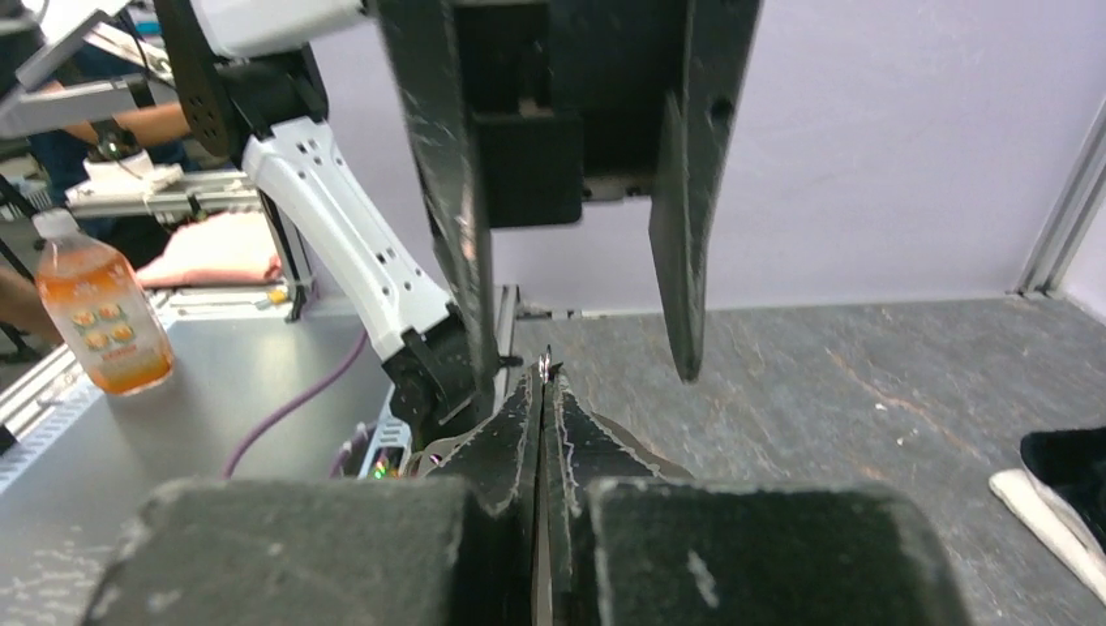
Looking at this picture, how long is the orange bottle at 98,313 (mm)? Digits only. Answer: 181
